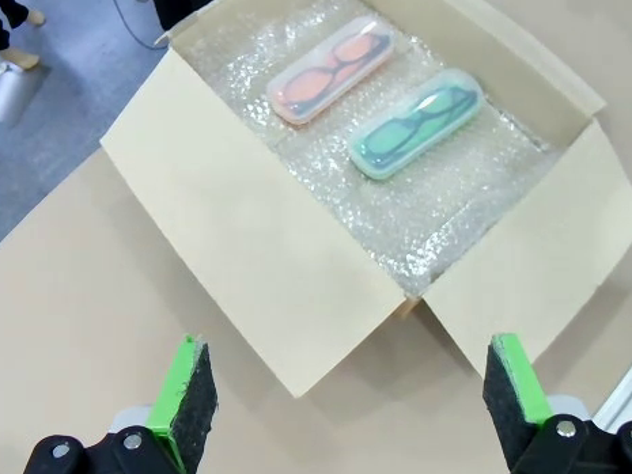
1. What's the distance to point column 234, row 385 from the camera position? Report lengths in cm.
Estimated at 46.4cm.
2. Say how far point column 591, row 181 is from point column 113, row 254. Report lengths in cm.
That's roughly 49.4cm.
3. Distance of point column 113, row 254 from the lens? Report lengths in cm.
It's 51.5cm away.
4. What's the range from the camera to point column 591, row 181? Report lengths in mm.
Depth: 399mm.
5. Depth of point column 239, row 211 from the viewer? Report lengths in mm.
The camera is 432mm from point column 239, row 211.
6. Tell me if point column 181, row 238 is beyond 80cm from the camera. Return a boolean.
False
